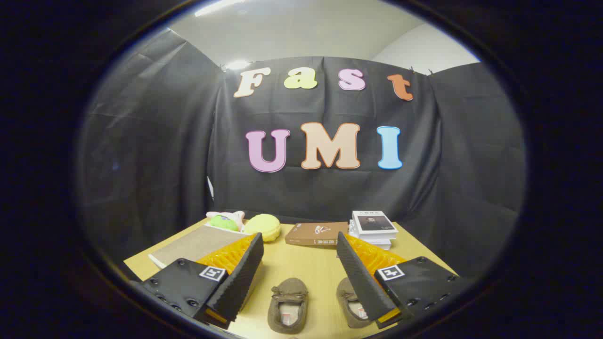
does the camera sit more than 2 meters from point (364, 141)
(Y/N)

N.

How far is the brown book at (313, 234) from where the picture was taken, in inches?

24.4 inches.

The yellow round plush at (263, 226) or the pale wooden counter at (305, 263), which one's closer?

The pale wooden counter.

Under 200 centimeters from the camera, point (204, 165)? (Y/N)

Y.

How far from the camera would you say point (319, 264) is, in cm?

46.4 centimeters.

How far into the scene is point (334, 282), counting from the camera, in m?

0.358 meters.

